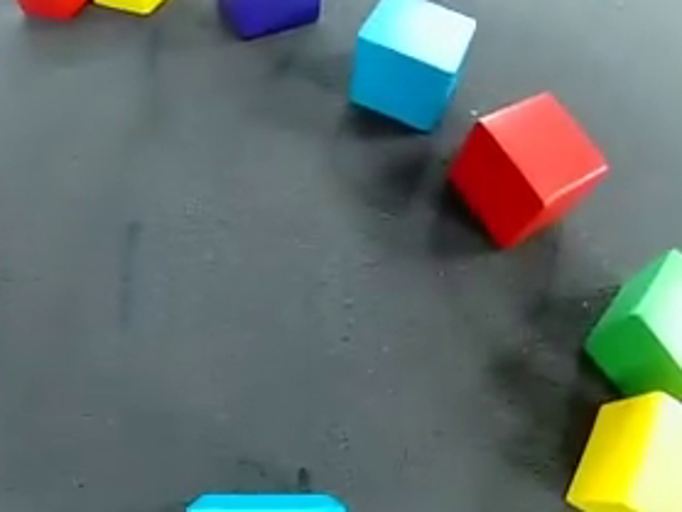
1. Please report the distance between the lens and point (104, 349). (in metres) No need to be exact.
Approx. 0.13 metres
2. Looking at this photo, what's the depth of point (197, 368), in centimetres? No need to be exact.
Approx. 13 centimetres
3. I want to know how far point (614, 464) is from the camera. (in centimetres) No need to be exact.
Approx. 11 centimetres
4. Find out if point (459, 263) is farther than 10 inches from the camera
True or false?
False
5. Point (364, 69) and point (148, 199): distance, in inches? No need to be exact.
Approx. 3 inches
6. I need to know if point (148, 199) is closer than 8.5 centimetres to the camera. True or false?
False
